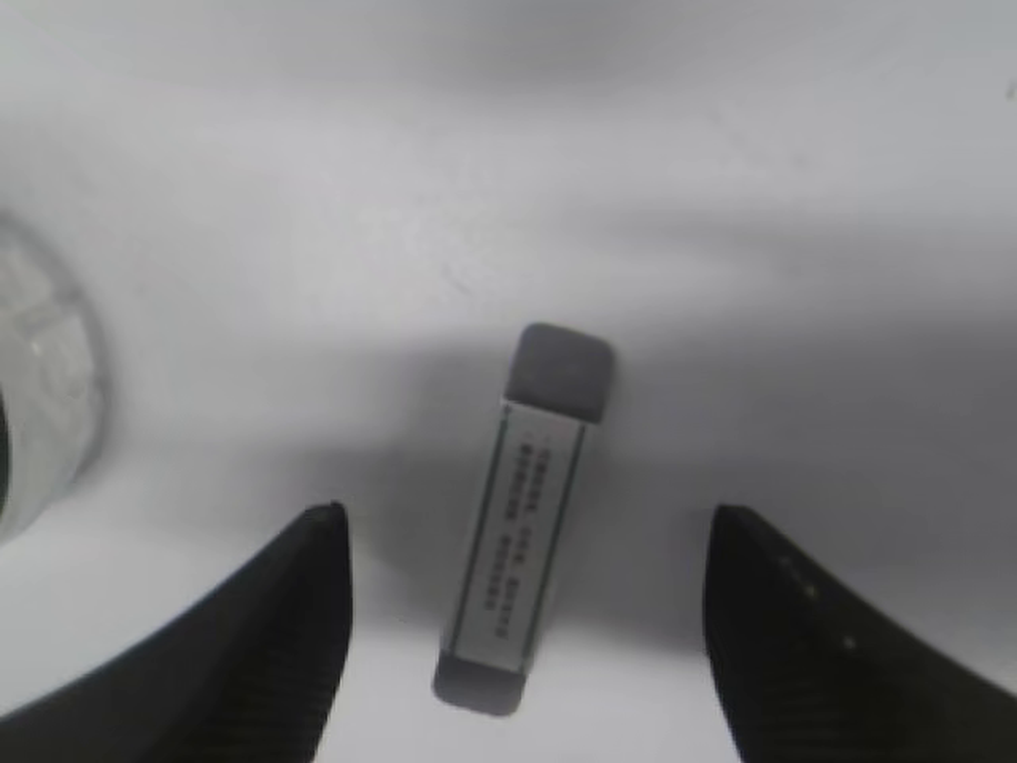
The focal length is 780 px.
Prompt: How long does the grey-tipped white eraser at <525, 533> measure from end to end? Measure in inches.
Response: 2.6 in

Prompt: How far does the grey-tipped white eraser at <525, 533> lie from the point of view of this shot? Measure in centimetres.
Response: 12.2 cm

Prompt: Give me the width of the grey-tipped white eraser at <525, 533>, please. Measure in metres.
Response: 0.013 m

